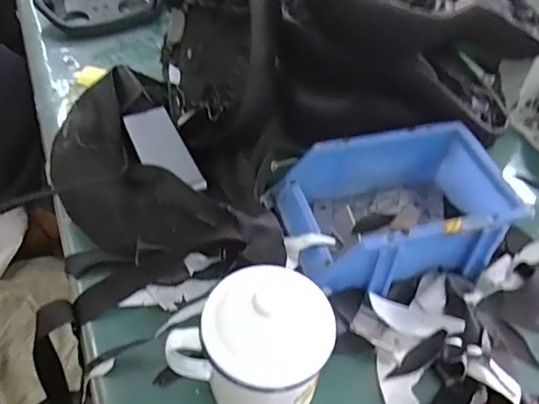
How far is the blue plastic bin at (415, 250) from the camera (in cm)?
45.9
